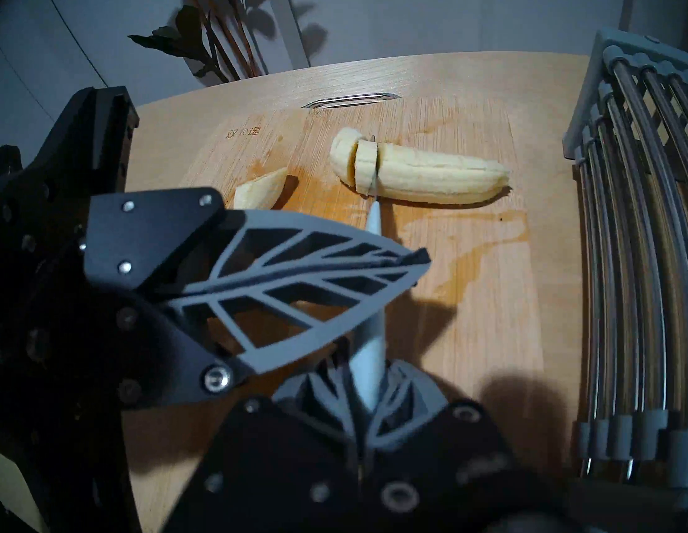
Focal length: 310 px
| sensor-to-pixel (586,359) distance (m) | 0.13 |
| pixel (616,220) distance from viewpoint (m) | 0.11 |
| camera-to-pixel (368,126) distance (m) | 0.23 |
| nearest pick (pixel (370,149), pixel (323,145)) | pixel (370,149) |
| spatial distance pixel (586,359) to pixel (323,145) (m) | 0.22 |
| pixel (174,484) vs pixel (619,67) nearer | pixel (619,67) |
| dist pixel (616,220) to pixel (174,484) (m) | 0.24 |
